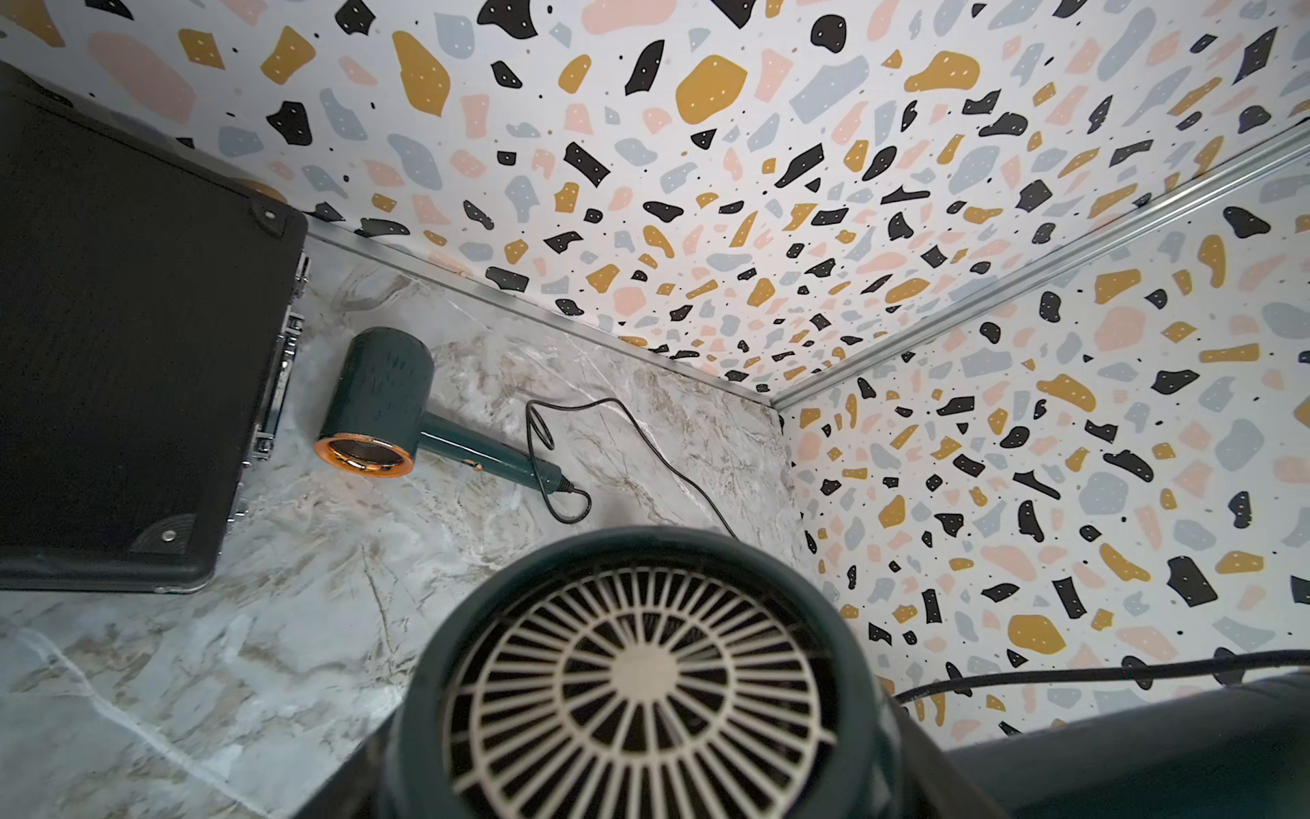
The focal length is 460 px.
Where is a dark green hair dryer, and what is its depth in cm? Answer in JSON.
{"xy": [379, 424], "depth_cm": 37.6}
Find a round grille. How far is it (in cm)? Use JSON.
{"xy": [643, 695], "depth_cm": 7.2}
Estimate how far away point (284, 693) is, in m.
0.34
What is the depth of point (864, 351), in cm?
92.2
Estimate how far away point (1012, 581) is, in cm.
72.9
